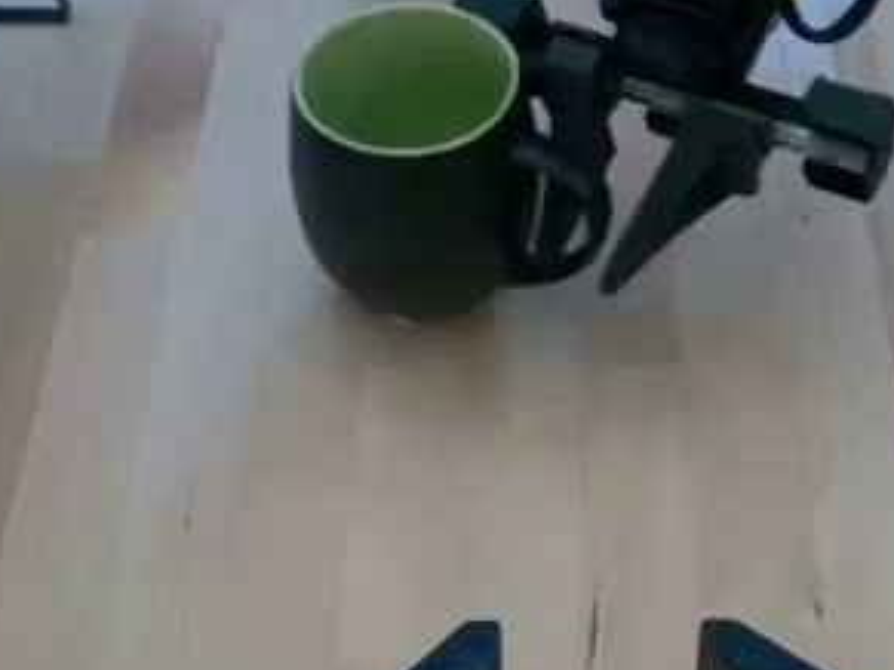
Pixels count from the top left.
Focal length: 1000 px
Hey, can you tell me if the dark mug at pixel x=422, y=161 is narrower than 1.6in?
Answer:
no
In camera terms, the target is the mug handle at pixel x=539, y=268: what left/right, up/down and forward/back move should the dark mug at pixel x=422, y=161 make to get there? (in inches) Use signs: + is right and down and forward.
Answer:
+1.7, +1.1, +2.1
